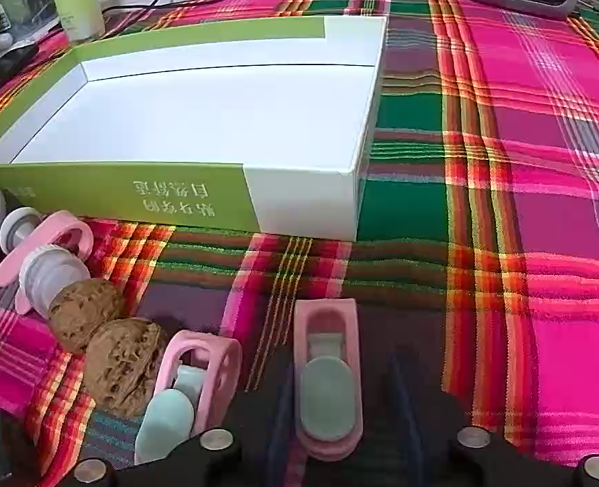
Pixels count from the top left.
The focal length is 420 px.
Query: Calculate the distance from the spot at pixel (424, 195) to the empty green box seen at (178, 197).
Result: roughly 9.9 centimetres
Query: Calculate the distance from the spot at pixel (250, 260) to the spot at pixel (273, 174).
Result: roughly 3.6 centimetres
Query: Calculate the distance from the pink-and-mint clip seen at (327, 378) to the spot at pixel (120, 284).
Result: roughly 9.8 centimetres
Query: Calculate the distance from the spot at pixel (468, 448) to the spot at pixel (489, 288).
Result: roughly 7.8 centimetres
